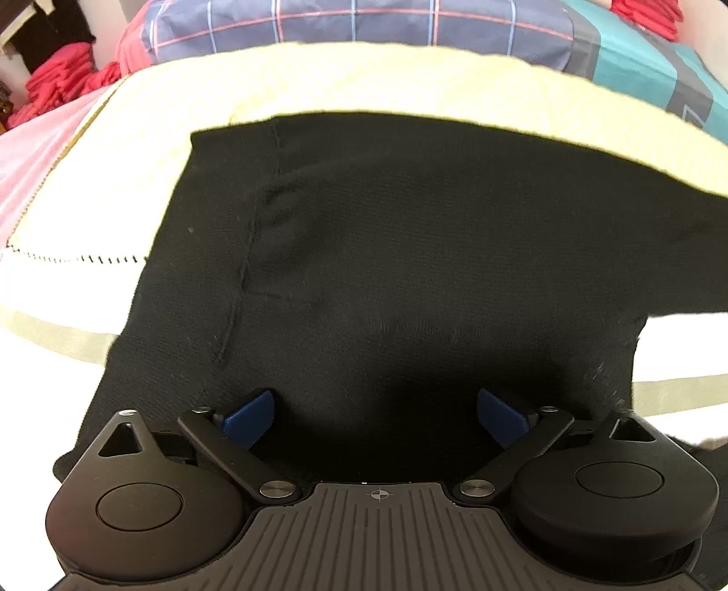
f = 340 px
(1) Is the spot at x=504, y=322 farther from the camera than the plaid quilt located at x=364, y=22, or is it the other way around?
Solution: The plaid quilt located at x=364, y=22
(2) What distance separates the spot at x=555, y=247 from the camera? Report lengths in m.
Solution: Around 0.167 m
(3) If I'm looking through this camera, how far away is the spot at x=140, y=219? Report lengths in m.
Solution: Around 0.181 m
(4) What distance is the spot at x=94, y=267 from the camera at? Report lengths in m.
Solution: Around 0.172 m
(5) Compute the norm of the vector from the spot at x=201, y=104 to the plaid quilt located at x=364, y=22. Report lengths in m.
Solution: Around 0.517 m
